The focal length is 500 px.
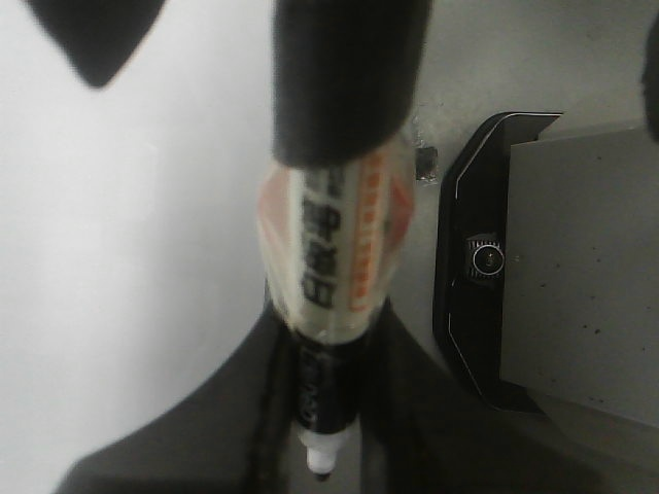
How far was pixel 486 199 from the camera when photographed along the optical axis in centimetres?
88.4

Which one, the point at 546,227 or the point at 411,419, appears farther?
the point at 546,227

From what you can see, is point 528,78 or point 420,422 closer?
point 420,422

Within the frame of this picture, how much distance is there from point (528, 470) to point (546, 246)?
700mm

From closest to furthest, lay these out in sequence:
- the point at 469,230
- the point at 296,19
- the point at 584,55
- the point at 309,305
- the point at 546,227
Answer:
the point at 296,19 < the point at 309,305 < the point at 546,227 < the point at 469,230 < the point at 584,55

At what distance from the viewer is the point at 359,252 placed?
8.9 cm

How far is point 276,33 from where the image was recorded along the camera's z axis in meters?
0.070

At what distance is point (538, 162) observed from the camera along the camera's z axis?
2.445 feet

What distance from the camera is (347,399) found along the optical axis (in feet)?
0.347

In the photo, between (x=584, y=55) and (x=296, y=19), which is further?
(x=584, y=55)

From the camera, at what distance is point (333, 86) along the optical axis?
0.071 meters

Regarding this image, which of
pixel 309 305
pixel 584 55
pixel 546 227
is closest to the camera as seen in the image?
pixel 309 305

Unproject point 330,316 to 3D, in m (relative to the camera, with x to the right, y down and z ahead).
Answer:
(0.000, 0.017, 0.095)

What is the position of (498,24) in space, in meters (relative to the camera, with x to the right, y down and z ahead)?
(0.340, -0.404, 1.028)

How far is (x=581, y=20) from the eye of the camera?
1.018m

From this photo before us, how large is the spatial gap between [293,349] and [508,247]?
77.9 centimetres

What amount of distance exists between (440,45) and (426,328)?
577 mm

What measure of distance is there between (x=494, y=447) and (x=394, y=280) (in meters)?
0.975

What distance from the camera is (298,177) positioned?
0.269ft

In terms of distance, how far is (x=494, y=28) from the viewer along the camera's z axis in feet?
3.374

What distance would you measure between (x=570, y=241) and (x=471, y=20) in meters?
0.582

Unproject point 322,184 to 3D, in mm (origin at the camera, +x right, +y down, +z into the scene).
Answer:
(-1, -6, 81)

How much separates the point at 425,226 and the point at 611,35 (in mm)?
528
